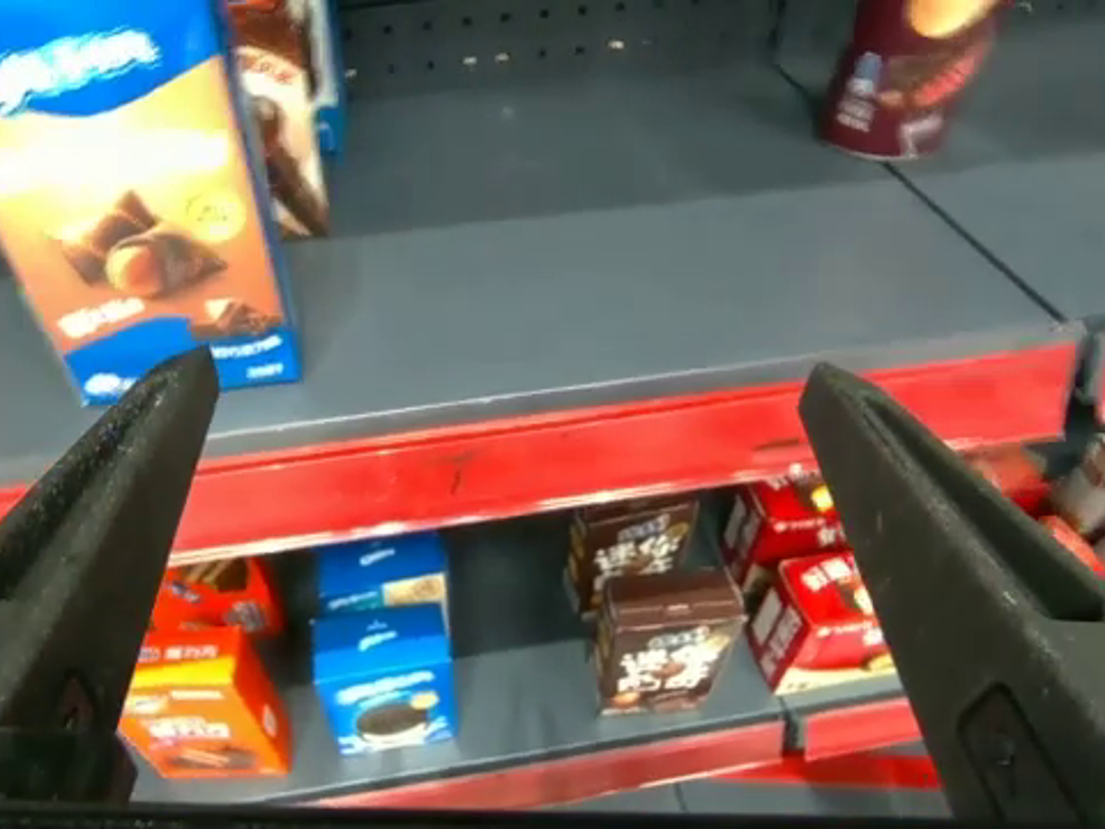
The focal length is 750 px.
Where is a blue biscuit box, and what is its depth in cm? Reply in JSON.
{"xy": [385, 666], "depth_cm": 46.7}
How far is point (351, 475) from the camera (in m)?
0.268
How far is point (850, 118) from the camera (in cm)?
37.9
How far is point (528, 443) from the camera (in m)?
0.273
